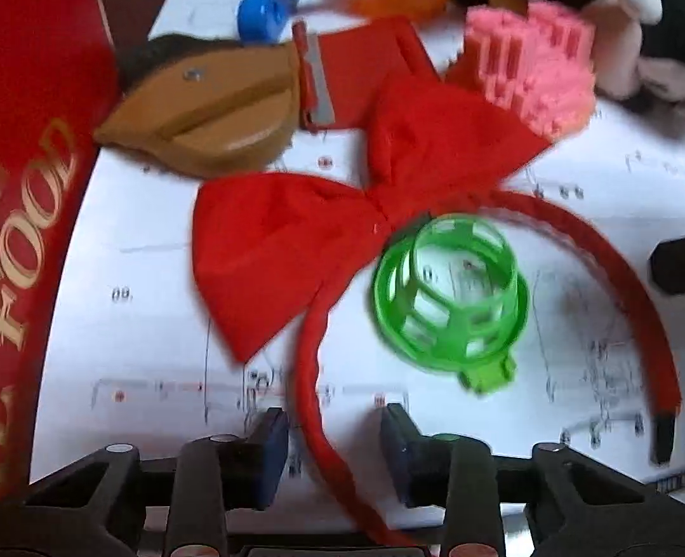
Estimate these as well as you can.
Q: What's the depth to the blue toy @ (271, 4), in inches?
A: approx. 11 in
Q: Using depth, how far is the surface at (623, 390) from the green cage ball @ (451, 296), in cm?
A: approx. 9 cm
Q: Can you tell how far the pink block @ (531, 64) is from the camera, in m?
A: approx. 0.22 m
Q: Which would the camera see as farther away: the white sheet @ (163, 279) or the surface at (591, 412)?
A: the white sheet @ (163, 279)
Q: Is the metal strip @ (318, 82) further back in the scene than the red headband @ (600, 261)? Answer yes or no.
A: yes
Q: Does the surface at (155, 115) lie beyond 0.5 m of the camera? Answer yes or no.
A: no
